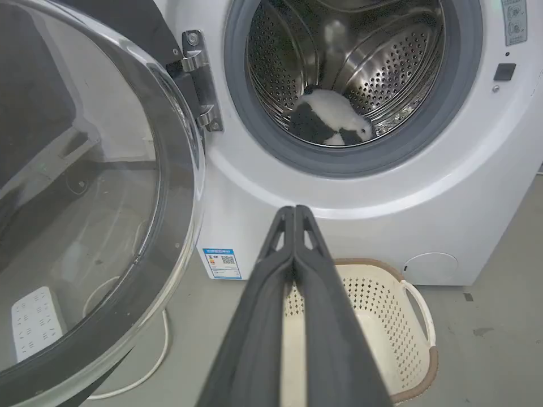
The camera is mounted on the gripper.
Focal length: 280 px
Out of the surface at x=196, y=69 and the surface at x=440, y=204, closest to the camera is the surface at x=196, y=69.
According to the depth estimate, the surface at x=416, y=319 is 0.44 m from the camera.
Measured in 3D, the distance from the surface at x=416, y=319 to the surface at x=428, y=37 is 0.54 m.
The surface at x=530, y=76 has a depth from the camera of 0.31 m.
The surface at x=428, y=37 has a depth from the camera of 0.51 m.
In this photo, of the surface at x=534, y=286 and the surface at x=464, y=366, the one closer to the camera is the surface at x=464, y=366.
